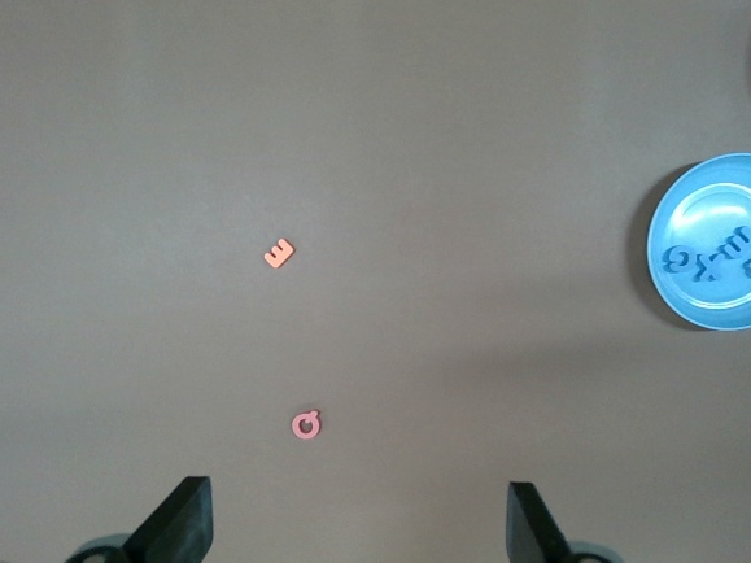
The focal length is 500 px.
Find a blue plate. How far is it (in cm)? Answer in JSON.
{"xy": [707, 200], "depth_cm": 57.6}
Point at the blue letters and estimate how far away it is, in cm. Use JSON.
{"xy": [708, 269], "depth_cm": 58.3}
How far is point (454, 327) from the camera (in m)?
0.600
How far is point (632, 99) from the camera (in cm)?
56.8
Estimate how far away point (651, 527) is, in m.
0.628
